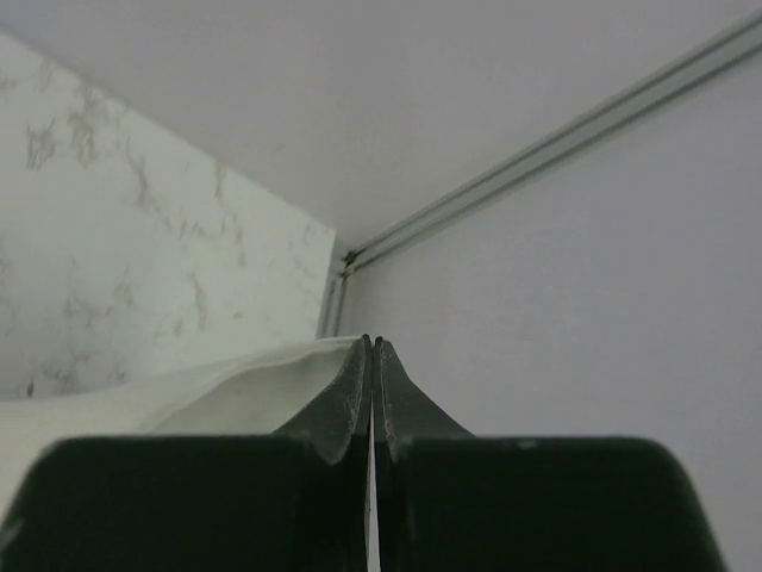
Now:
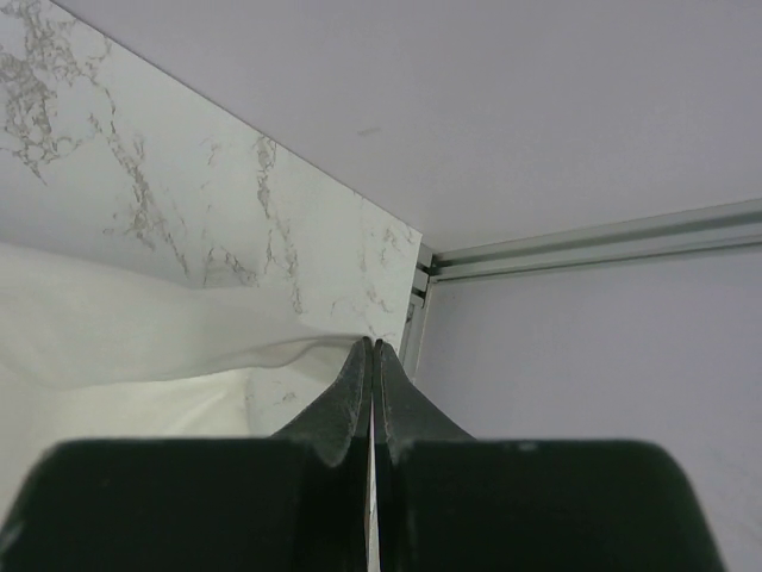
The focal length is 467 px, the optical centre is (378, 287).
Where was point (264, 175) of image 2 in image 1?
[219, 182]
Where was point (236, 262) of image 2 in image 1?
[201, 229]
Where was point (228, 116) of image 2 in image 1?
[195, 148]
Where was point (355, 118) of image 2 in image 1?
[269, 138]
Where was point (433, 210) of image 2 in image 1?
[336, 206]
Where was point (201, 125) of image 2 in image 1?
[179, 152]
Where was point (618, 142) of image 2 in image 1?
[415, 130]
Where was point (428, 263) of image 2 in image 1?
[344, 255]
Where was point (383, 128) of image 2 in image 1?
[287, 143]
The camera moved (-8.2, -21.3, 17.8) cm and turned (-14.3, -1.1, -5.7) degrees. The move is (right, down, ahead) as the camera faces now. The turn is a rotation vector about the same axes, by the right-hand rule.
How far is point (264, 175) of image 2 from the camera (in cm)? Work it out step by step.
Same point in image 1: (219, 182)
Lens distortion: small
Without the rotation = (219, 182) rotated by (14.3, 1.1, 5.7) degrees = (232, 34)
Disparity in y = 34 - 175 = -141 px
Pixels from centre = 34 - 287 = -253 px
Depth = (focal length · move down - pixels from centre · move ahead) / disparity = (467 · (-21.3) - (-253) · 17.8) / (-141) = (-9947.1 - (-4503.4)) / (-141) = -5443.7 / (-141) = 38.6 cm
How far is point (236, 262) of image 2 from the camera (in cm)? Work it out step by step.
Same point in image 1: (201, 229)
Lens distortion: small
Without the rotation = (201, 229) rotated by (14.3, 1.1, 5.7) degrees = (212, 87)
Disparity in y = 87 - 262 = -175 px
Pixels from centre = 87 - 287 = -200 px
Depth = (focal length · move down - pixels from centre · move ahead) / disparity = (467 · (-21.3) - (-200) · 17.8) / (-175) = (-9947.1 - (-3560)) / (-175) = -6387.1 / (-175) = 36.5 cm
